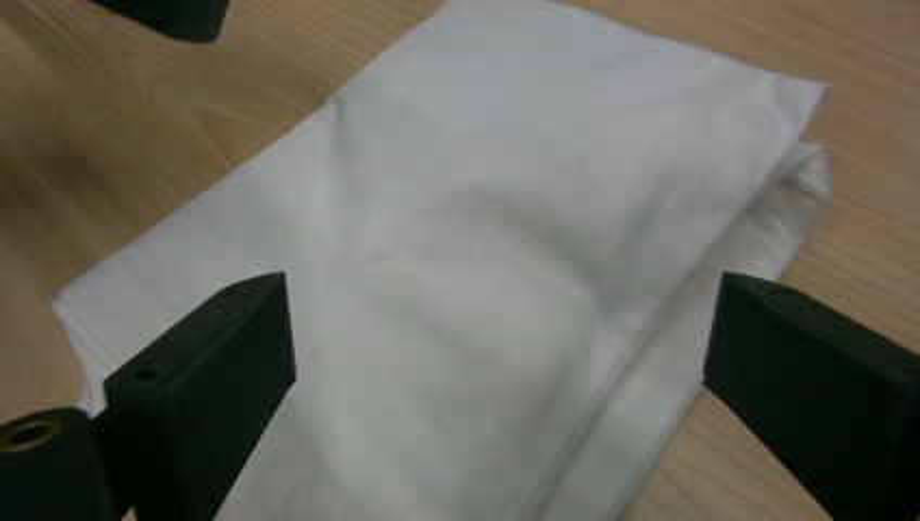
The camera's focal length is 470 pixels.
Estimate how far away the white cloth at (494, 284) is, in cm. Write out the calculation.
Real size ≈ 20.3 cm
Opposite edges: (244, 472), (777, 73)
Size in pixels = √((777 - 244)² + (472 - 73)²) = 666 px
Depth = focal length × real size / size in pixels = 470 × 20.3 / 666 = 14.3 cm
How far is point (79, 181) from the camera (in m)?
0.199
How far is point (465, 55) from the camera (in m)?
0.193
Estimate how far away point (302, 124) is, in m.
0.197
